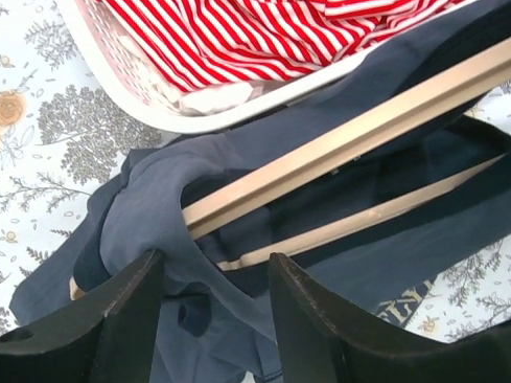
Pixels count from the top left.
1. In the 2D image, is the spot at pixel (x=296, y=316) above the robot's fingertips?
No.
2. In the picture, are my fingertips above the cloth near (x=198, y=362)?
Yes.
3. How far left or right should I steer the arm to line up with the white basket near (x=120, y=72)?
Left 0.069 metres.
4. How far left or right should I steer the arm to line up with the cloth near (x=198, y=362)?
Left 0.015 metres.
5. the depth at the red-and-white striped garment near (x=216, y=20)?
About 0.308 metres.
